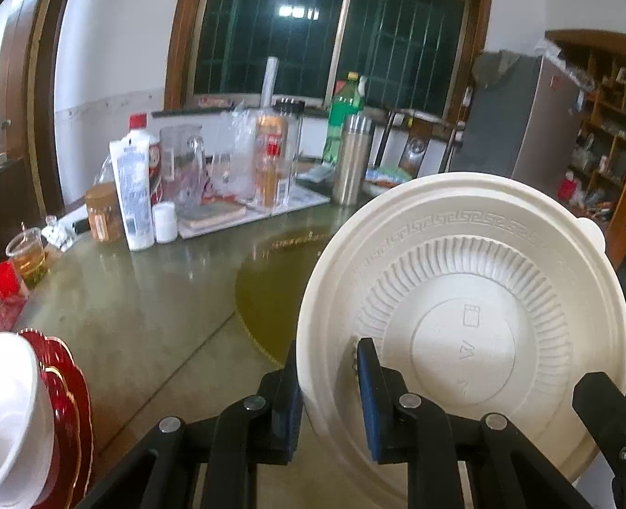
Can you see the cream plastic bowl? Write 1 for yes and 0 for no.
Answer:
1
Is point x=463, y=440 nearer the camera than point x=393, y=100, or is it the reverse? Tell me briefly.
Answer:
Closer: point x=463, y=440
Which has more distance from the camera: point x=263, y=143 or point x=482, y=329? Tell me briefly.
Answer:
Farther: point x=263, y=143
